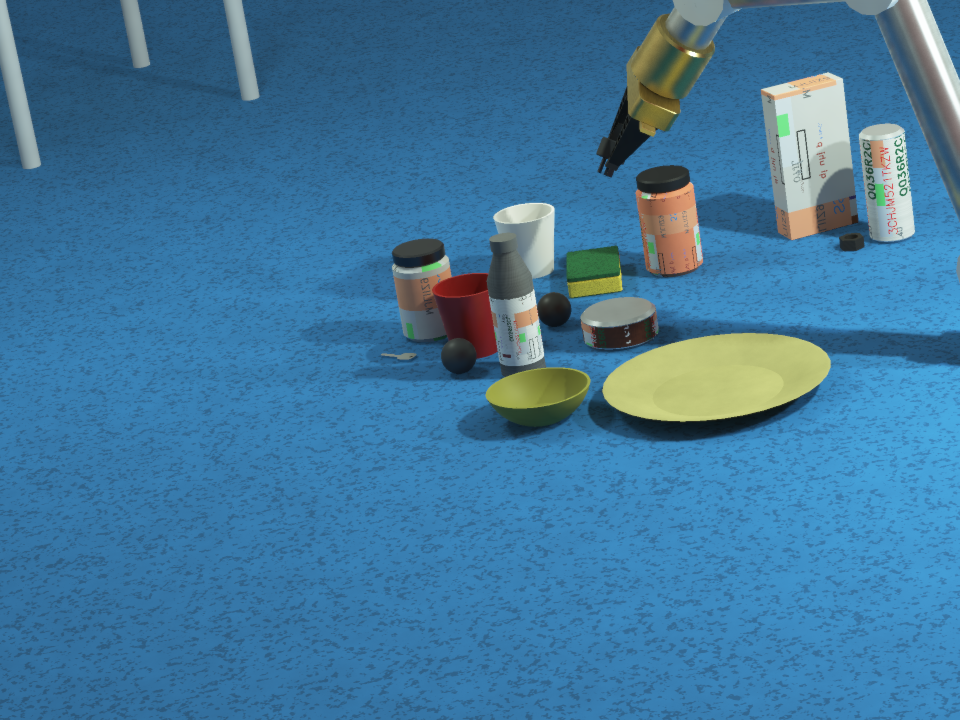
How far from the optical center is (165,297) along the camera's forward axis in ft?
11.786

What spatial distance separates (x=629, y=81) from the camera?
3.204 meters

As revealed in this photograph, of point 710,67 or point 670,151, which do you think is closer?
point 670,151

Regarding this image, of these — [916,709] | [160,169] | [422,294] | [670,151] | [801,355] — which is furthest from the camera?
[160,169]

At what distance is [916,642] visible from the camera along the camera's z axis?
2.416m

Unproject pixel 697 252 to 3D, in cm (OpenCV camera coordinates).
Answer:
(25.7, -12.7, 337.1)

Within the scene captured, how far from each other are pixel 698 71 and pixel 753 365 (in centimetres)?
34.4

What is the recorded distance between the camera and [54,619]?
8.954 ft

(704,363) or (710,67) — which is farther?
(710,67)

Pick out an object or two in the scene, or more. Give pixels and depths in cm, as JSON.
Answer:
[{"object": "box", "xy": [810, 155], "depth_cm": 340.4}, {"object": "jar", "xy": [668, 221], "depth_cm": 334.2}]

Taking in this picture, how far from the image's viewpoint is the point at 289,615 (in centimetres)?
265.7

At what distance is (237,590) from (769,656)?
56.3cm

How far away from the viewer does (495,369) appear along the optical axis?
10.419 ft

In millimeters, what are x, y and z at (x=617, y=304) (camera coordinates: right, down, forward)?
(155, -62, 3209)

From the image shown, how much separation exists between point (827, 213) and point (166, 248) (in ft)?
2.971

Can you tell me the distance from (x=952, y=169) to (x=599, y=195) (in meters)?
0.848

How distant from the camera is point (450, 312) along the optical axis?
319.4 cm

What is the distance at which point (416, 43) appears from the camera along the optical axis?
4.615 metres
